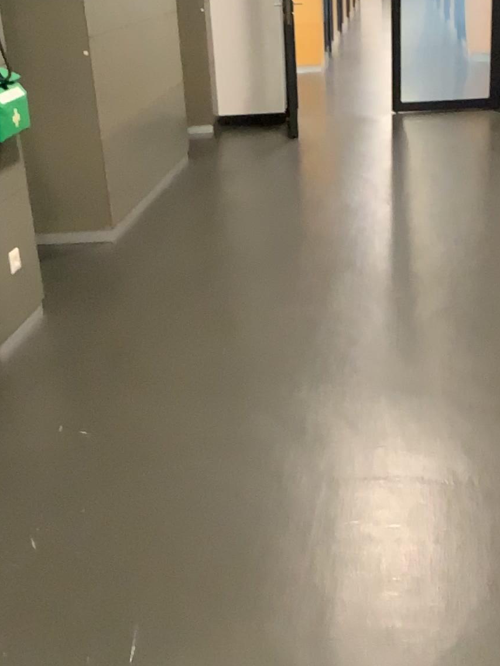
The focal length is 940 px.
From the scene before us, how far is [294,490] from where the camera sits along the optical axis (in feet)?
8.74

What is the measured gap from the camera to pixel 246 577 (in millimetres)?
2320

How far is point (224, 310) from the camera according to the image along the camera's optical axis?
3998mm

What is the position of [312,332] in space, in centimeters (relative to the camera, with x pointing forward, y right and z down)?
(371, 25, 0)

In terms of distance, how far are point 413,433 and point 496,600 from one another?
0.80 m

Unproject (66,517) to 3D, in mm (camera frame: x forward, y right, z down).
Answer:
(2612, -507, 507)

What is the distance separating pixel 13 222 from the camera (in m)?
3.82

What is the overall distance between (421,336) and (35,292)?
1.67 meters

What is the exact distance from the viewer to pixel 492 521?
2458mm

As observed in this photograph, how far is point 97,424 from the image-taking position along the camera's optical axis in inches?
122

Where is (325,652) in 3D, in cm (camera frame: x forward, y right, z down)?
(205, 16, 69)

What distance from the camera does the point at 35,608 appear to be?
226cm

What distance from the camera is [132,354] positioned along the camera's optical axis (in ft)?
11.9

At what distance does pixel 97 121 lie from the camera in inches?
191
